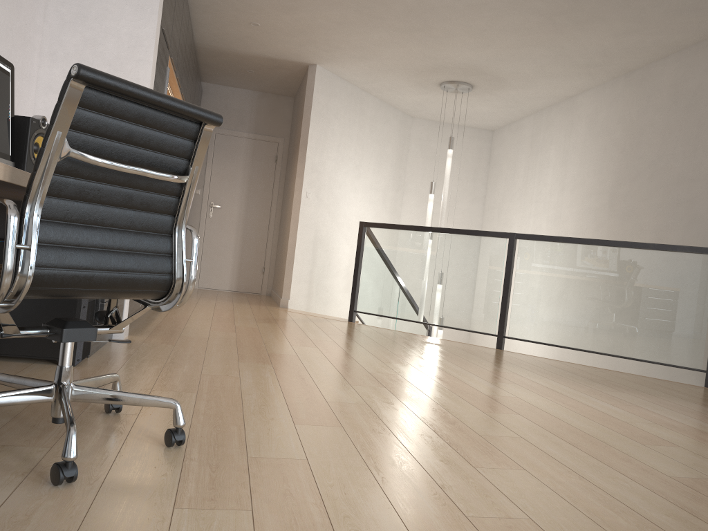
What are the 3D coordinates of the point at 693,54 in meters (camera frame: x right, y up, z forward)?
(2.79, 1.73, 5.04)

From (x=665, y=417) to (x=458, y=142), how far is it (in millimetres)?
6186

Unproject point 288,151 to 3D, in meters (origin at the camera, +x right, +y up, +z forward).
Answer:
(-0.87, 1.52, 8.18)

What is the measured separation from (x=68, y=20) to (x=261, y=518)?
10.4ft

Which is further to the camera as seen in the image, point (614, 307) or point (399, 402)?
point (614, 307)

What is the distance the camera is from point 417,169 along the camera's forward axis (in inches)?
341

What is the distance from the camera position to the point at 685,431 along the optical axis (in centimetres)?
285

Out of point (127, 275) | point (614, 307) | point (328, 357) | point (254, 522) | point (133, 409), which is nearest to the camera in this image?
point (254, 522)

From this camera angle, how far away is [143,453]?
5.71 ft

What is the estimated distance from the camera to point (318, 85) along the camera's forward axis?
679 centimetres

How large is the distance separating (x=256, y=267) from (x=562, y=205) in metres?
3.97

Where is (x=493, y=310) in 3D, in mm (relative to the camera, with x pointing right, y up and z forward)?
(1204, -391, 5300)

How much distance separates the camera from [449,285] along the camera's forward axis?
18.2 ft

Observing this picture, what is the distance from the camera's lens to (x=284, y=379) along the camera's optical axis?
9.73 feet

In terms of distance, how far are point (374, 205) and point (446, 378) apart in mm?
4722

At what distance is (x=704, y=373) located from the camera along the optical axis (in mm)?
4555

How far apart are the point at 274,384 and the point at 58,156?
164 centimetres

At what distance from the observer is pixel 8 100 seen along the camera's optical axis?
8.54 ft

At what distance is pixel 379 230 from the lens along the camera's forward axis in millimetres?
5973

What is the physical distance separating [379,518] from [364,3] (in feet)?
14.6

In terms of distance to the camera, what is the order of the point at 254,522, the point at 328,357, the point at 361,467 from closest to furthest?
the point at 254,522 → the point at 361,467 → the point at 328,357

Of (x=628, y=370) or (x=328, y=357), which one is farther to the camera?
(x=628, y=370)

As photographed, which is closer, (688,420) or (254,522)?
(254,522)
